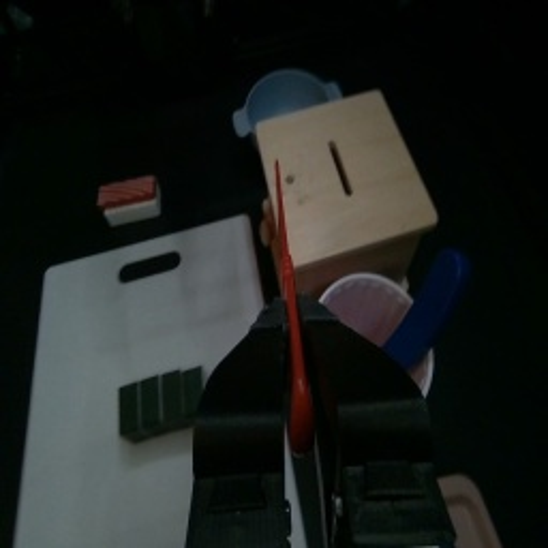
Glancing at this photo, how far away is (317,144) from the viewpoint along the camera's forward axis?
358 mm

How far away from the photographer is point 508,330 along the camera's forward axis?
0.394m

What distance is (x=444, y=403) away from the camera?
1.172 ft

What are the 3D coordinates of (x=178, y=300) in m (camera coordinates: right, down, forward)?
(-0.117, 0.023, 0.403)

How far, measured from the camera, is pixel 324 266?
0.307 metres

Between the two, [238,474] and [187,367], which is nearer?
[238,474]

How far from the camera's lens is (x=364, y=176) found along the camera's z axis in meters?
0.340

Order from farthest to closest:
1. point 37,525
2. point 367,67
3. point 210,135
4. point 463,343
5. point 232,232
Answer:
point 367,67 → point 210,135 → point 232,232 → point 463,343 → point 37,525

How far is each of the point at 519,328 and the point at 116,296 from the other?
0.484m

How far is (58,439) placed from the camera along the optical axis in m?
0.334

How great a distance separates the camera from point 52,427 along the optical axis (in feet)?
1.112

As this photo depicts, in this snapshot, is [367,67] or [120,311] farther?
[367,67]

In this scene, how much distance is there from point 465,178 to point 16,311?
2.036 feet

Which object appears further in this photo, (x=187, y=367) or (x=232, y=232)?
(x=232, y=232)

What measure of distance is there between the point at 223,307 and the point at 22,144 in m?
0.400

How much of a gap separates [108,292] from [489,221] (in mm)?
512

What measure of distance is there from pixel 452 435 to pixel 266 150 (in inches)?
11.60

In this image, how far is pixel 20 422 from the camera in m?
0.343

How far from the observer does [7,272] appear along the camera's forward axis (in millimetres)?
420

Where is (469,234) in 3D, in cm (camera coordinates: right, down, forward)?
(26.5, -4.1, 45.4)

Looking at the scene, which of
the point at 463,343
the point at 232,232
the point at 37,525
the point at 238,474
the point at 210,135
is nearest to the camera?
the point at 238,474

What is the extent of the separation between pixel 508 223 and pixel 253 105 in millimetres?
385

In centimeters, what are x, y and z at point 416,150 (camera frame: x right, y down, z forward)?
(22.0, -14.5, 52.2)
